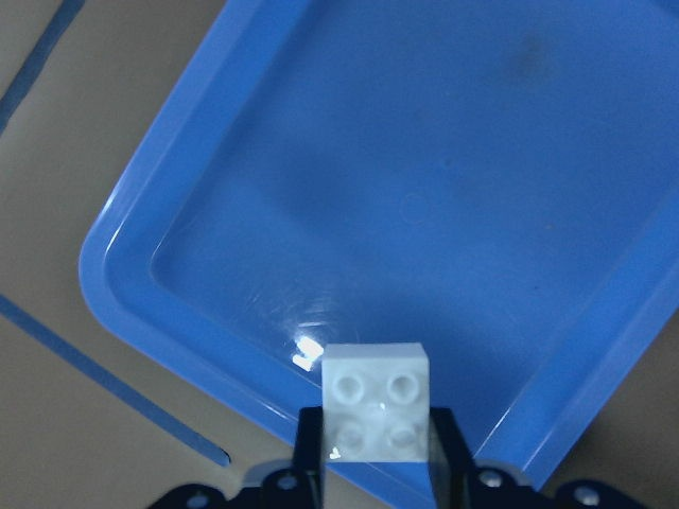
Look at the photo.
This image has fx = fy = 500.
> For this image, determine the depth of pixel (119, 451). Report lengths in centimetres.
30.1 centimetres
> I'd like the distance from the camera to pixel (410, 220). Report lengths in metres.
0.266 metres
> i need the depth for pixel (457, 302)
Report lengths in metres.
0.274 metres
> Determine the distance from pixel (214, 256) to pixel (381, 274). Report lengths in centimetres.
9.1 centimetres
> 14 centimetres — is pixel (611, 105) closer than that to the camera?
No
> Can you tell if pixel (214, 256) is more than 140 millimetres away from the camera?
Yes
